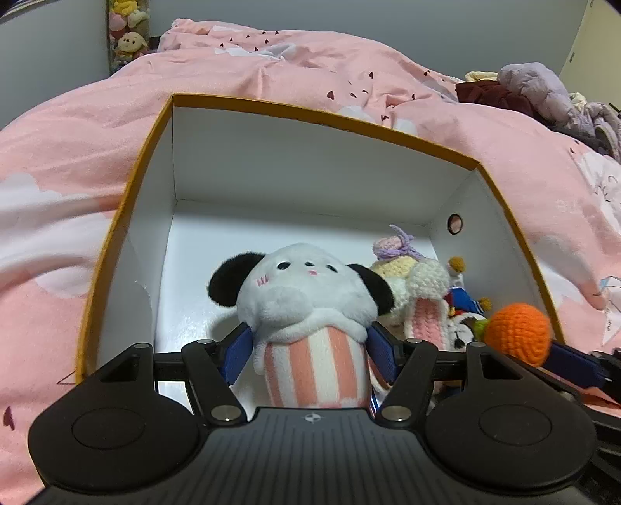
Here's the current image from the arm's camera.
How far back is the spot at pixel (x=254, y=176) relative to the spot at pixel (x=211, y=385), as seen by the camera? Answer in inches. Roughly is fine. 7 inches
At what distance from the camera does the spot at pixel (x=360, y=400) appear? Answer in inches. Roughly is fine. 5 inches
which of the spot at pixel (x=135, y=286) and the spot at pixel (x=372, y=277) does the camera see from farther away The spot at pixel (x=372, y=277)
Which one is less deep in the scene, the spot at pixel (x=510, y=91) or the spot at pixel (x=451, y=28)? The spot at pixel (x=510, y=91)
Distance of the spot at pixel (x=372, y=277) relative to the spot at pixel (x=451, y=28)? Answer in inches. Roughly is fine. 82 inches
